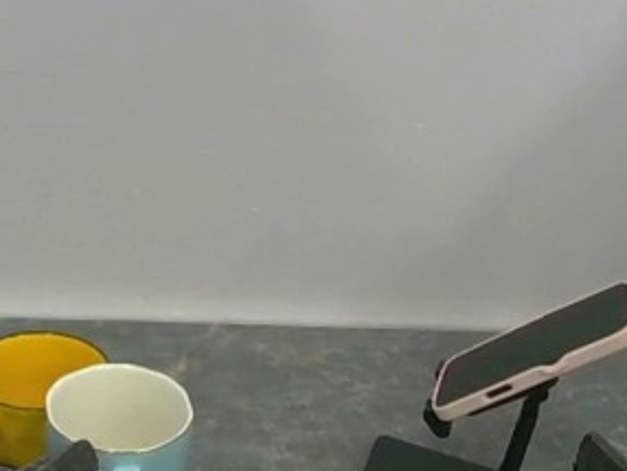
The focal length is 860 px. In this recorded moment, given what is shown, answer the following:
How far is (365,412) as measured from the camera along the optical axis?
2.355 feet

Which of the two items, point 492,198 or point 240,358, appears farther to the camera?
point 492,198

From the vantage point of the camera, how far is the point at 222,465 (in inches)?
24.66

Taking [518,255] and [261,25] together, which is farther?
[518,255]

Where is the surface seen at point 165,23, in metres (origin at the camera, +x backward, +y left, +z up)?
(-0.715, 0.117, 0.166)

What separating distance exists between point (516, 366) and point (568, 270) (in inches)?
14.96

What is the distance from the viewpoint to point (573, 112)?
0.83 metres

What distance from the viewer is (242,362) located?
2.470ft

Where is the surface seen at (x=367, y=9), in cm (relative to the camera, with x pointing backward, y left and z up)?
(-74.6, -4.5, 18.6)

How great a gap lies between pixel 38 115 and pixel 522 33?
0.42 metres

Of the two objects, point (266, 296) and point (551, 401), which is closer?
point (551, 401)

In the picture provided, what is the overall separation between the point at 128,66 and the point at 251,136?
11.8 centimetres

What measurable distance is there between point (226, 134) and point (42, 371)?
284 millimetres

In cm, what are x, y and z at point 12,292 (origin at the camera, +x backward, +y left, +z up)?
(-78.5, 27.2, -5.3)

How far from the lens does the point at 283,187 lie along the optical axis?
2.621 feet

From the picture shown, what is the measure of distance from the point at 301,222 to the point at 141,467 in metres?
0.39

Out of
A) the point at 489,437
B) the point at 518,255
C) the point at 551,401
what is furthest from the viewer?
the point at 518,255

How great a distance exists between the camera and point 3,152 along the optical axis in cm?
72.9

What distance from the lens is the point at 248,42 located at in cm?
73.6

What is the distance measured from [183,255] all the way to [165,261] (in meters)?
0.02

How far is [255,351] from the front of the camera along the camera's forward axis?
77.2 centimetres

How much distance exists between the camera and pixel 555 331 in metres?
0.57

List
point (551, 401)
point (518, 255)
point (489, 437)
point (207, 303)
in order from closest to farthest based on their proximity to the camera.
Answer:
point (489, 437)
point (551, 401)
point (207, 303)
point (518, 255)
